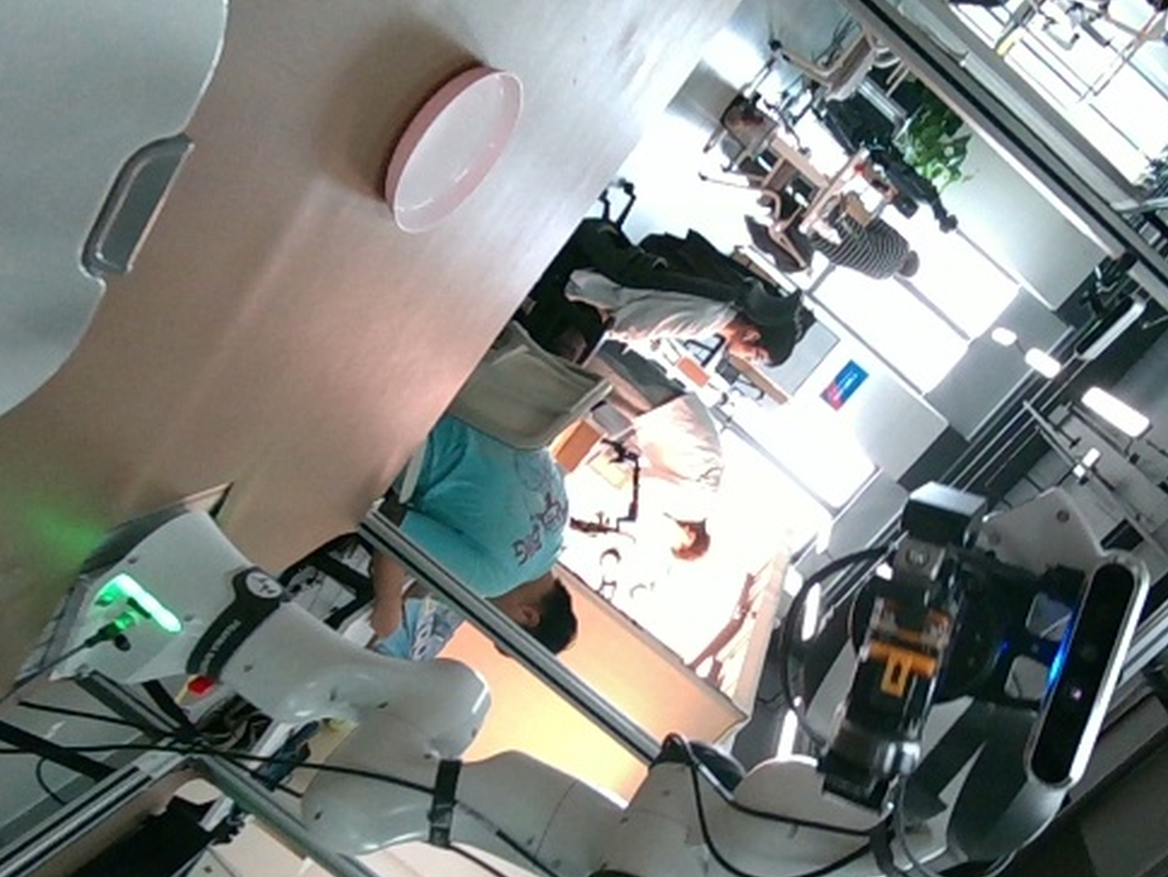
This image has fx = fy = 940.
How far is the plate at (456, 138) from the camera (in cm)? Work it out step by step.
Physical span ≈ 17.5 cm
Opposite edges: (396, 214), (508, 73)
Span in the image = √((508 − 396)² + (214 − 73)²) = 180 px
Depth = focal length × physical span / span in the image = 940 × 17.5 / 180 = 91.4 cm
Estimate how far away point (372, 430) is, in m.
1.383
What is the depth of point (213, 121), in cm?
61.4
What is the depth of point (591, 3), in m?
0.977
